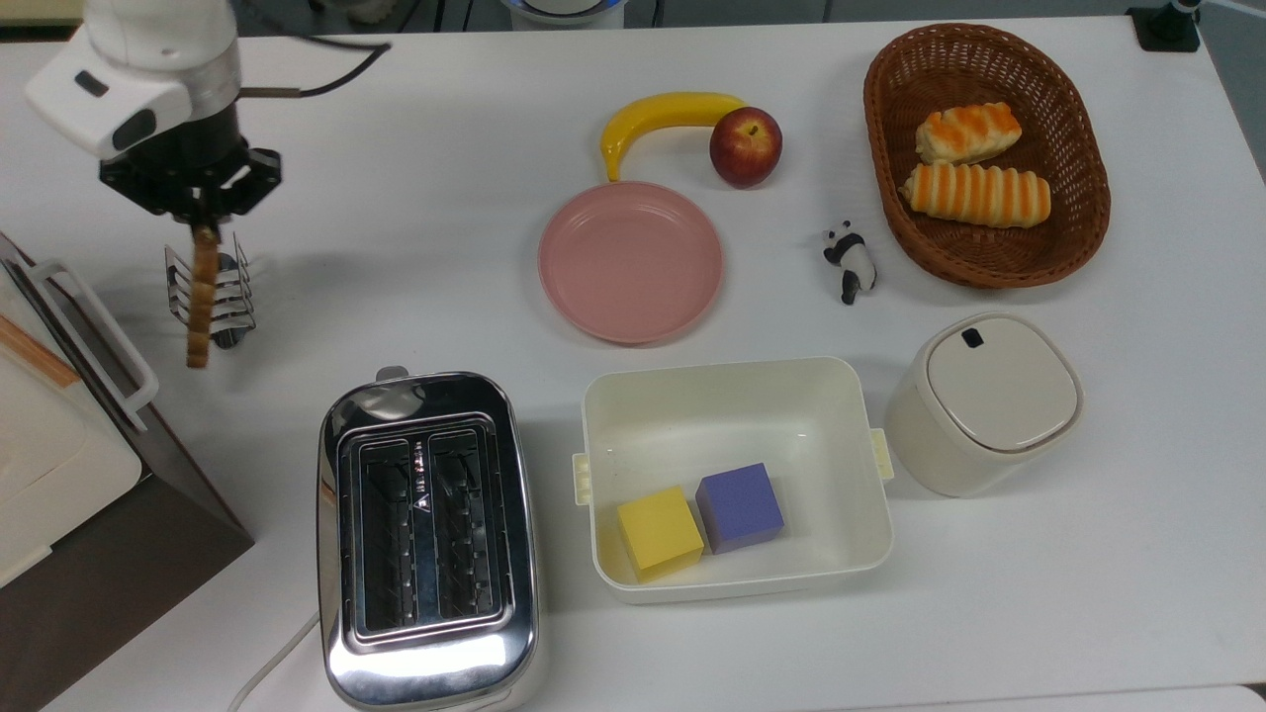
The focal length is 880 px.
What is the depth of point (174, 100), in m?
0.559
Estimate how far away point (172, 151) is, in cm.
61.3
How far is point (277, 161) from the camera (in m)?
0.696
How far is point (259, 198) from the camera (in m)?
0.709
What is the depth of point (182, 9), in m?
0.514
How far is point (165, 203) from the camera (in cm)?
69.7
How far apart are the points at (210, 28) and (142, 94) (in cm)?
5.8
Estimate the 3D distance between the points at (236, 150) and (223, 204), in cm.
6.4
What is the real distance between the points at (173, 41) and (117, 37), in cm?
3.1
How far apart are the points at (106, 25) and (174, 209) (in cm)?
20.9
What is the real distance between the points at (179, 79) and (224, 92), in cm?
3.6
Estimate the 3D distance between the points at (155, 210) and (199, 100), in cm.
16.0
